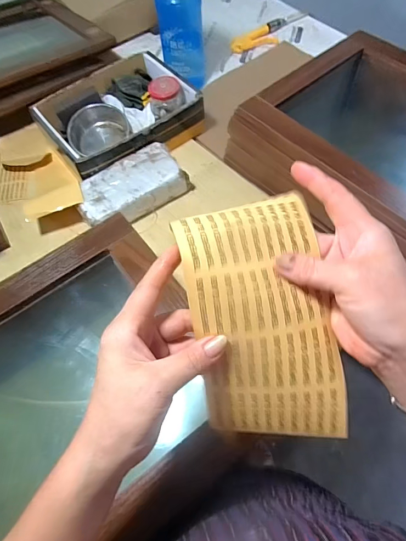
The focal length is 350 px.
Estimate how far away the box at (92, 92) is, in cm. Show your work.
Edges: (55, 145), (183, 80)
Actual span parallel to the image plane ≈ 30.8 cm
Span in pixels = sqrt((183 - 55)^2 + (145 - 80)^2) = 144 px
Distance from the camera = focal length * actual span / span in pixels = 350 * 30.8 / 144 = 74.9 cm
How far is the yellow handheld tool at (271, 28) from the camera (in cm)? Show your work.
Edges: (232, 52), (308, 15)
Actual span parallel to the image plane ≈ 24.0 cm
Span in pixels = sqrt((308 - 232)^2 + (52 - 15)^2) = 85 px
Distance from the camera = focal length * actual span / span in pixels = 350 * 24.0 / 85 = 98.8 cm
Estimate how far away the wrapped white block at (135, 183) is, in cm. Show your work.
Edges: (82, 215), (177, 162)
Actual span parallel to the image plane ≈ 21.3 cm
Span in pixels = sqrt((177 - 82)^2 + (215 - 162)^2) = 109 px
Distance from the camera = focal length * actual span / span in pixels = 350 * 21.3 / 109 = 68.4 cm
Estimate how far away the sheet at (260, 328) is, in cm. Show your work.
Edges: (241, 205), (288, 436)
Actual span parallel to the image plane ≈ 18.0 cm
Span in pixels = sqrt((288 - 241)^2 + (436 - 205)^2) = 236 px
Distance from the camera = focal length * actual span / span in pixels = 350 * 18.0 / 236 = 26.7 cm
